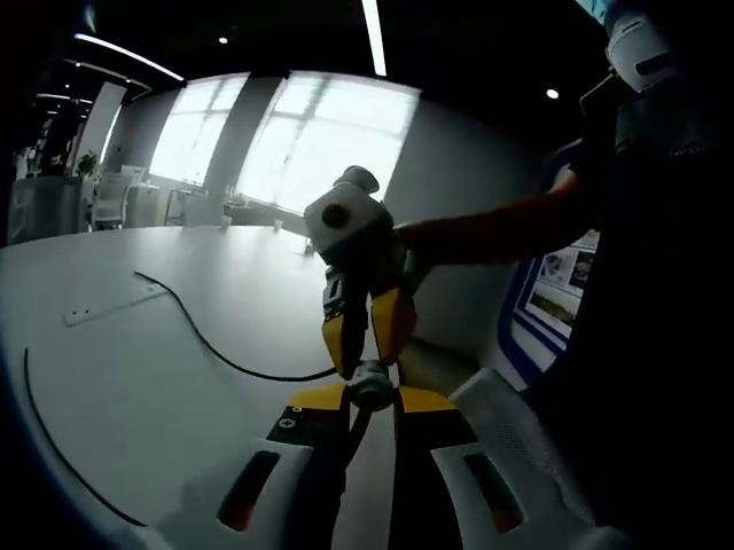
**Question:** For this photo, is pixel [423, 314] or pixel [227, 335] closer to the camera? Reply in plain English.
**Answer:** The nearer one is pixel [227, 335].

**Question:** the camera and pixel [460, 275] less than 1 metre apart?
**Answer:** No.

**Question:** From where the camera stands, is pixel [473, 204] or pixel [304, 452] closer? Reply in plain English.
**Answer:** Pixel [304, 452], it seems.

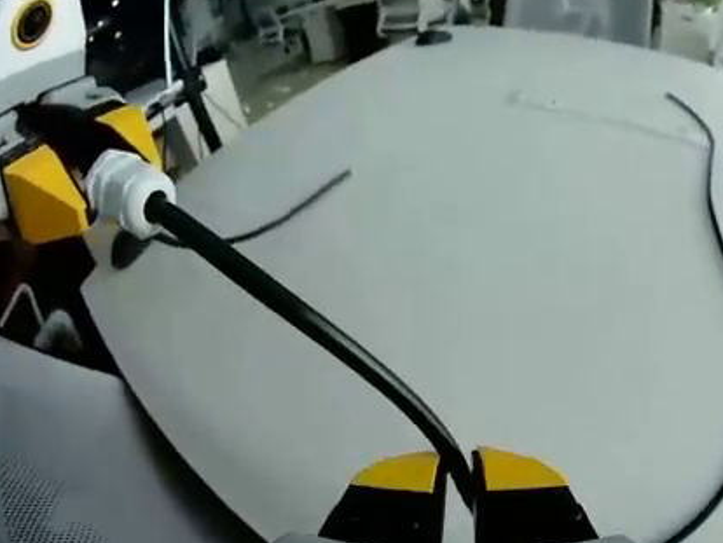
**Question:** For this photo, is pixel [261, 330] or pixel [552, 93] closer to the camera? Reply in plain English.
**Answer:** The nearer one is pixel [261, 330].

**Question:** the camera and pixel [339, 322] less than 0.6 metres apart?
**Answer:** Yes.

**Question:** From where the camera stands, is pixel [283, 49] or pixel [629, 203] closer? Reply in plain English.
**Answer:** Pixel [629, 203], it seems.

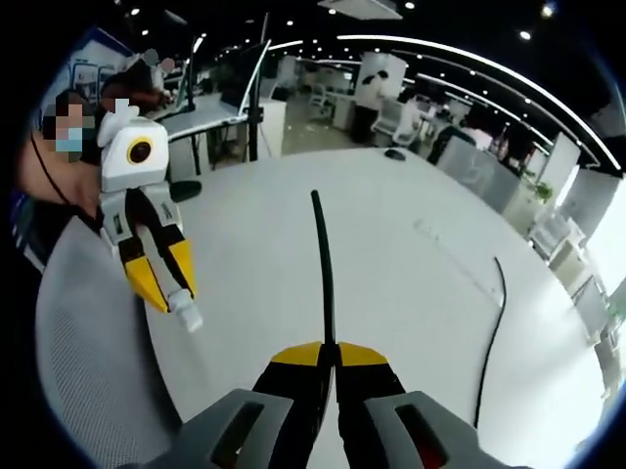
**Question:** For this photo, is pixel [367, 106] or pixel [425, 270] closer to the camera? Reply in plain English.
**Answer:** The nearer one is pixel [425, 270].

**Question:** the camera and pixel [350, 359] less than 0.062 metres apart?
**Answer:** No.

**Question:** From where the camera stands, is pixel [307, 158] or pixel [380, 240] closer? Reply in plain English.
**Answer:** Pixel [380, 240], it seems.

